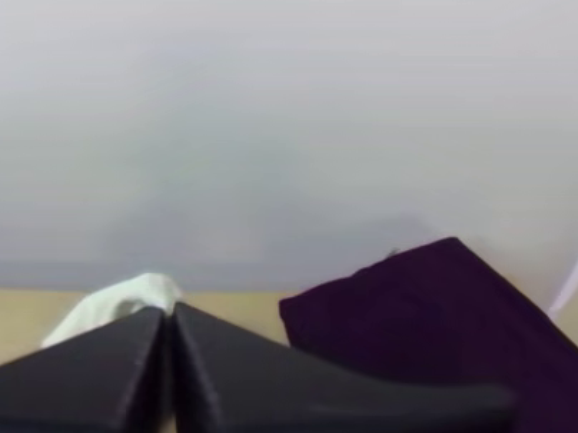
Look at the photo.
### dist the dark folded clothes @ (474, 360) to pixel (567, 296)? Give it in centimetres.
Approximately 56.9 centimetres

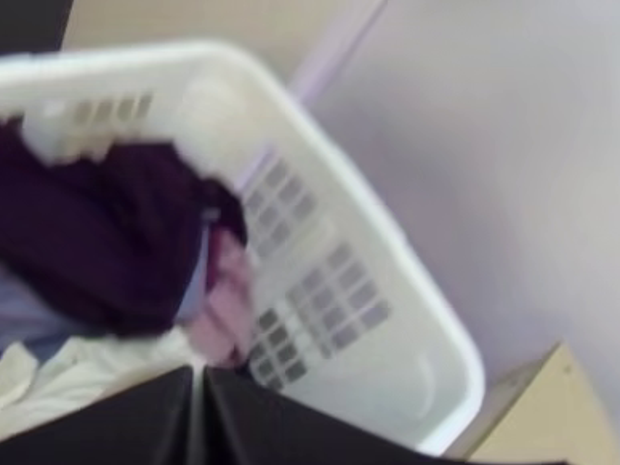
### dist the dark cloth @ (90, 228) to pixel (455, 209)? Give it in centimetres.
Approximately 42.2 centimetres

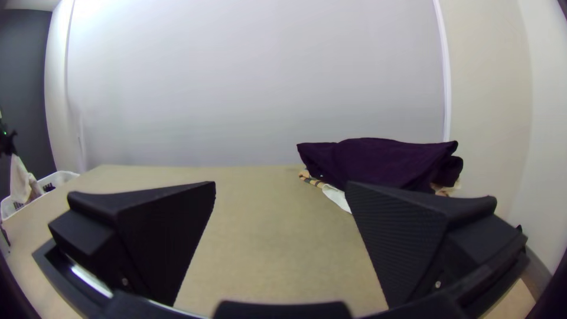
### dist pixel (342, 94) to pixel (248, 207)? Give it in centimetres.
Approximately 44.1 centimetres

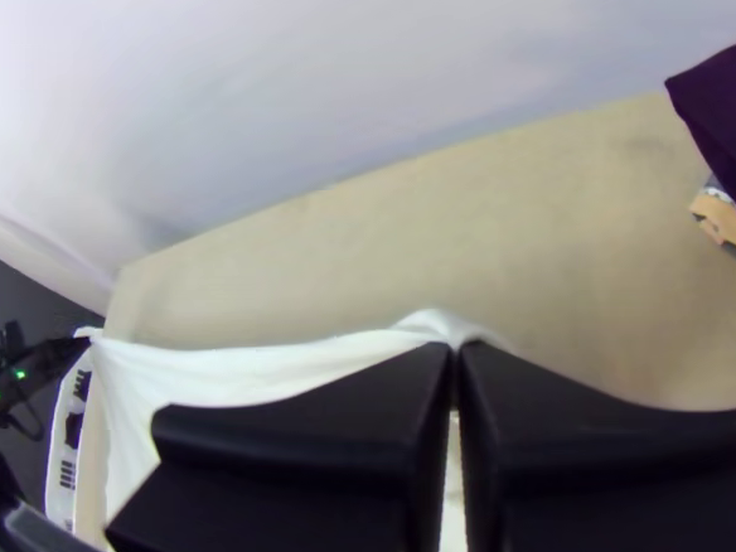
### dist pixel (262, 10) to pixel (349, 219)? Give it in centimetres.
Approximately 20.0 centimetres

